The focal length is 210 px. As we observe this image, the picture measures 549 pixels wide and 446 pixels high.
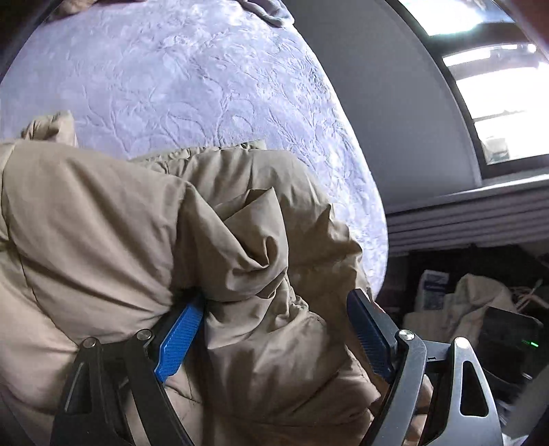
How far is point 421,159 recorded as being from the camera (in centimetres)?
79.1

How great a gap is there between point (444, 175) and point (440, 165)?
0.192 feet

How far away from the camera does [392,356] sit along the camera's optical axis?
0.200 feet

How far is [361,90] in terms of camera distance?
2.321 ft

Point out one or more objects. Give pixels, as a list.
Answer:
- lavender quilted cover [205, 85]
- puffy tan jacket [137, 223]
- bright window [497, 102]

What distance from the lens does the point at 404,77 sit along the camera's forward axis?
1.862 feet

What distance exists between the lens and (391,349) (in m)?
0.063

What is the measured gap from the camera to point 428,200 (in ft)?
2.945

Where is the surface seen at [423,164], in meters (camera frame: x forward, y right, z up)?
(0.797, 0.706, 0.337)

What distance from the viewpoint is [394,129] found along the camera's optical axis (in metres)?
0.763

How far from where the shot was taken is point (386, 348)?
0.065 meters

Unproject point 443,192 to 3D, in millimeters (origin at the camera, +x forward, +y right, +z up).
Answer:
(833, 862, 218)
